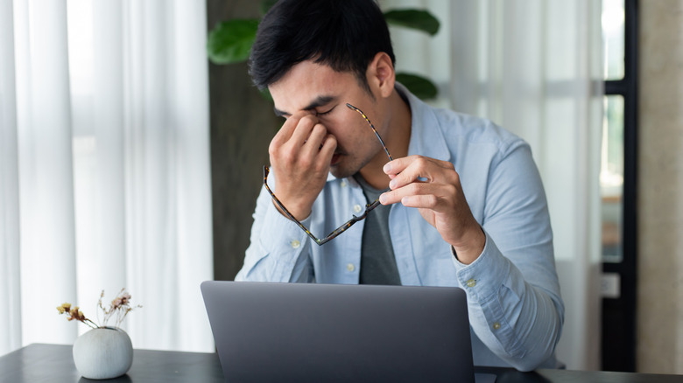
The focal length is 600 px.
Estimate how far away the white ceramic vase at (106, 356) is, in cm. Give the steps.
Endpoints: (72, 353), (133, 353)
Actual span ~ 9.8 cm
Apparent span = 133 - 72 = 61 px
Distance = focal length * actual span / apparent span = 600 * 9.8 / 61 = 96.4 cm
